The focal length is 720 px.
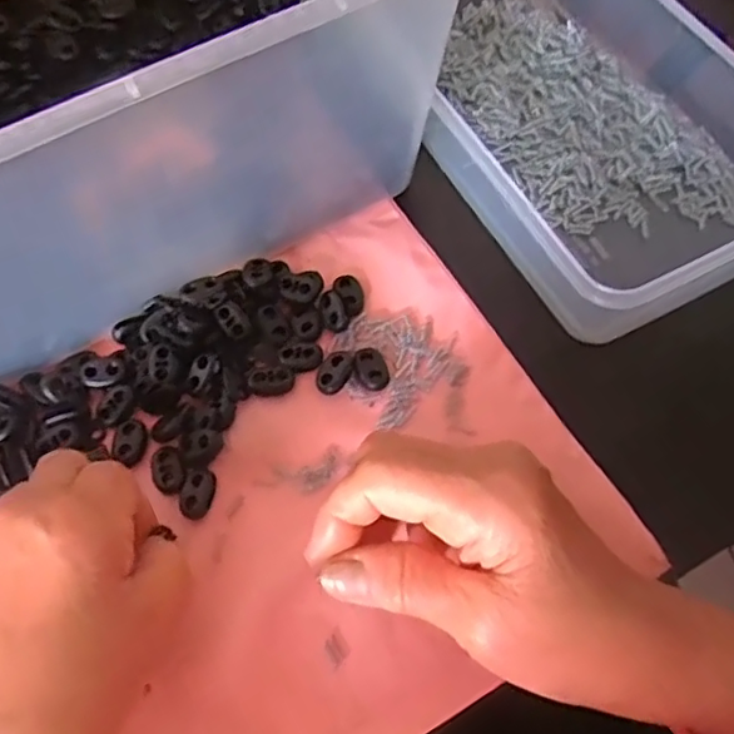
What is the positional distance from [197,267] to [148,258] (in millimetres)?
25

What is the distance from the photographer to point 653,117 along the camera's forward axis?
0.386m

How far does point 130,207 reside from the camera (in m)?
0.372

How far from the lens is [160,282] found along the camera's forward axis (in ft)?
1.191

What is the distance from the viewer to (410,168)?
37.1 cm

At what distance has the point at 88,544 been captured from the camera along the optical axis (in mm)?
228

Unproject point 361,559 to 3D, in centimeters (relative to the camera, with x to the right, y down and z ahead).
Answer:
(-0.2, 6.8, 25.7)

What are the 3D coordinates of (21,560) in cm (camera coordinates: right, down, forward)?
(-10.7, 6.0, 22.4)

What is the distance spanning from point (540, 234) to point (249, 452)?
0.161 metres

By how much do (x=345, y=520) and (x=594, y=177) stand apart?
231mm

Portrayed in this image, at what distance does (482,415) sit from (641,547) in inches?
3.34

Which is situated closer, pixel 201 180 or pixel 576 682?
pixel 576 682

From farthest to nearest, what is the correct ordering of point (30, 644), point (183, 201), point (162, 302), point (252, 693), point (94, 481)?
point (183, 201) > point (162, 302) > point (252, 693) > point (94, 481) > point (30, 644)

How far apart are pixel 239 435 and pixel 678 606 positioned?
0.190 metres

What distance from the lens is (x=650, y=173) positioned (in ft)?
1.227

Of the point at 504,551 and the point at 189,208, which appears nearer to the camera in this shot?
the point at 504,551

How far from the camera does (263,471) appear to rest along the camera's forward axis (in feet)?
1.060

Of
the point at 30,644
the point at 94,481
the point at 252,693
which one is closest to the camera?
the point at 30,644

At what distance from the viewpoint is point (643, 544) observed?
296 millimetres

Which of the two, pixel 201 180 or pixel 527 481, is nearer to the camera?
pixel 527 481

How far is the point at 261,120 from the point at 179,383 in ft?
0.480

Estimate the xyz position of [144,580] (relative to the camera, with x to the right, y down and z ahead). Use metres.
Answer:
(-0.074, 0.071, 0.242)

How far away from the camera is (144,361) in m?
0.338
